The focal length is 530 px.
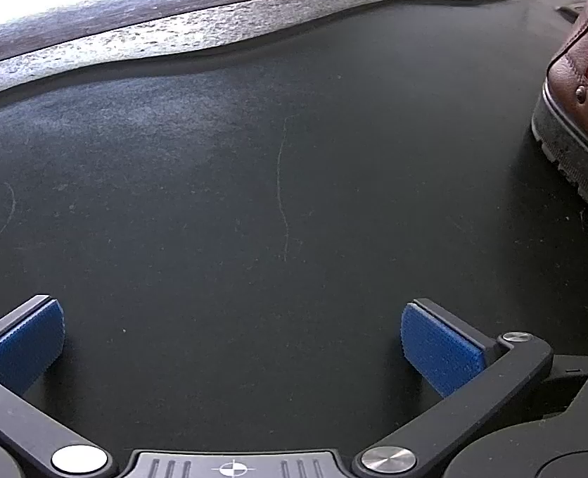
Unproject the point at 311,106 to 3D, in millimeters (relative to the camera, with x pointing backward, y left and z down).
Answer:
(-257, -9, -65)

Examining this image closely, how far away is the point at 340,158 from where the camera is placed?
0.230m

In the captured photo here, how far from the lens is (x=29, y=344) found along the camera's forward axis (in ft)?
0.395

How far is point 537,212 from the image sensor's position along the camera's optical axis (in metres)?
0.213

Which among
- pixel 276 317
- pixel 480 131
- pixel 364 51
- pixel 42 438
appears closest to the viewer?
pixel 42 438

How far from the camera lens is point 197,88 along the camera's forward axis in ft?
0.867

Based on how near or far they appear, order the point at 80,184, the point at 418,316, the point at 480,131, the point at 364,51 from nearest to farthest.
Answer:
the point at 418,316 → the point at 80,184 → the point at 480,131 → the point at 364,51

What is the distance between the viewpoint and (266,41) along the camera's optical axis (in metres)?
0.303

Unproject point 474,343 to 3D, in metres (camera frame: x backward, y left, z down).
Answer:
(-0.114, -0.041, 0.024)

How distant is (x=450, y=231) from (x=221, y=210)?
9.0cm

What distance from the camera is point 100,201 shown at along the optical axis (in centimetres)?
20.5

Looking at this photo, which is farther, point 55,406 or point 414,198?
point 414,198

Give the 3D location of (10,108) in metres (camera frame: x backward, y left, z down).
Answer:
(-0.247, 0.150, -0.068)

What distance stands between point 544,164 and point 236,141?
14.8 centimetres

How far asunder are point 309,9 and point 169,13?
95 mm

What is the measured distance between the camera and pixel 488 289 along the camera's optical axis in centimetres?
18.5

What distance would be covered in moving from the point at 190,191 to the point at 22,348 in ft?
0.357

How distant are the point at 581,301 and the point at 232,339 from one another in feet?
0.430

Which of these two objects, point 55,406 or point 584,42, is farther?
point 584,42

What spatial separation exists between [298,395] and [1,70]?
261mm

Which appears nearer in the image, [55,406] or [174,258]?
[55,406]

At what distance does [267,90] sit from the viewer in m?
0.265

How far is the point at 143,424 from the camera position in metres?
0.146
